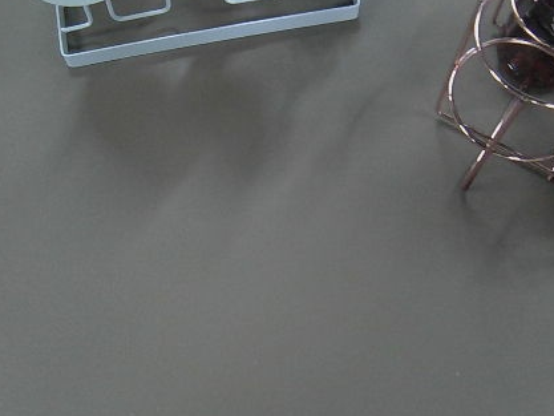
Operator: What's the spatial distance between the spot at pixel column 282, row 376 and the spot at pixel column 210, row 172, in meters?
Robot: 0.150 m
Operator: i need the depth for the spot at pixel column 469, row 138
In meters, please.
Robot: 0.439 m
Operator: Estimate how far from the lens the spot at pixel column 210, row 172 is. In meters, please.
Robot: 0.433 m
